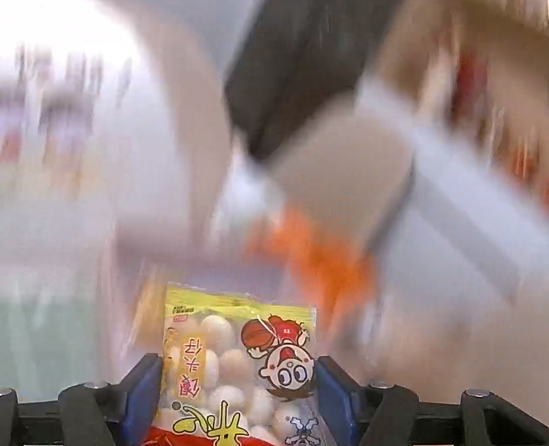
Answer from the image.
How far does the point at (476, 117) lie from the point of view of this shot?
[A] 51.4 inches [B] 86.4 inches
[A]
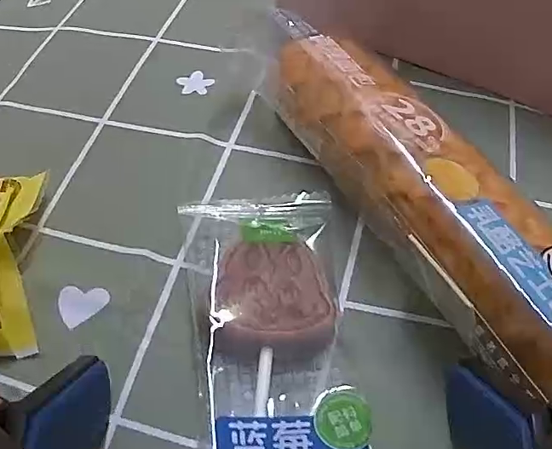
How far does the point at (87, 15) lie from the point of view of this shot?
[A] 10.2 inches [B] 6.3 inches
[A]
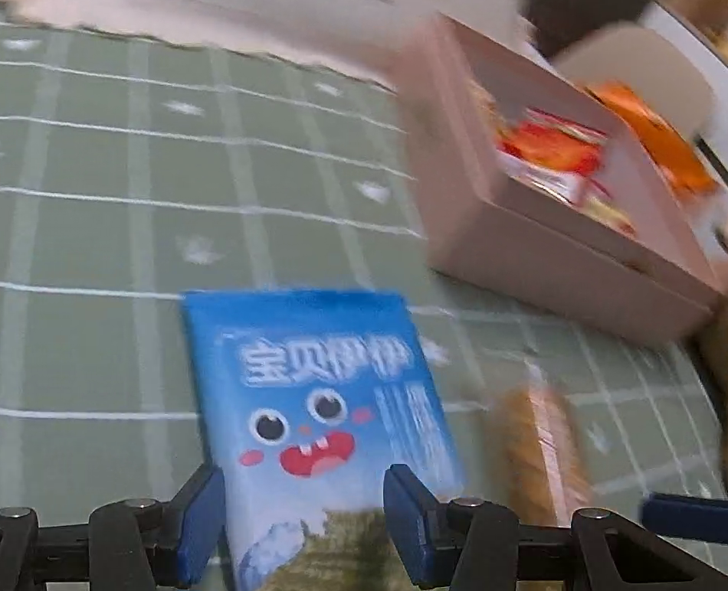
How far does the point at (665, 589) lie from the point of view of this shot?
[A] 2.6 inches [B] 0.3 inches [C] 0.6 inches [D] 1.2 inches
[A]
